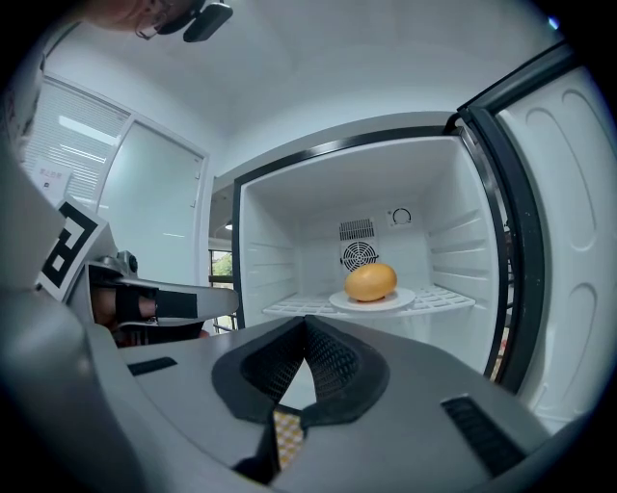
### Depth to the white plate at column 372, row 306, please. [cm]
20.6 cm

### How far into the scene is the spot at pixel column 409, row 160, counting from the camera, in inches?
7.5 in

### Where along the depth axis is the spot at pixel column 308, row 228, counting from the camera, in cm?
41.9 cm

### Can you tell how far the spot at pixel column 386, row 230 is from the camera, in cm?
34.6 cm

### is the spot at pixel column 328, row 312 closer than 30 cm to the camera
yes

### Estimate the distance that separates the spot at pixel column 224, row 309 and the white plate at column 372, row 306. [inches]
8.0 in

